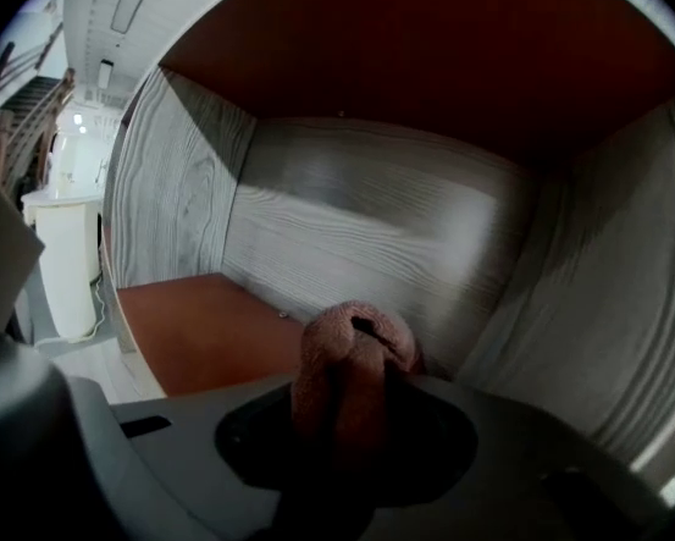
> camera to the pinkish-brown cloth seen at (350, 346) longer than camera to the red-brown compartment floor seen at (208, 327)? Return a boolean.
False
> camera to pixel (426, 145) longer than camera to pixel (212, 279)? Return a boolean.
False
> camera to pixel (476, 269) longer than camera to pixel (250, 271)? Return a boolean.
False
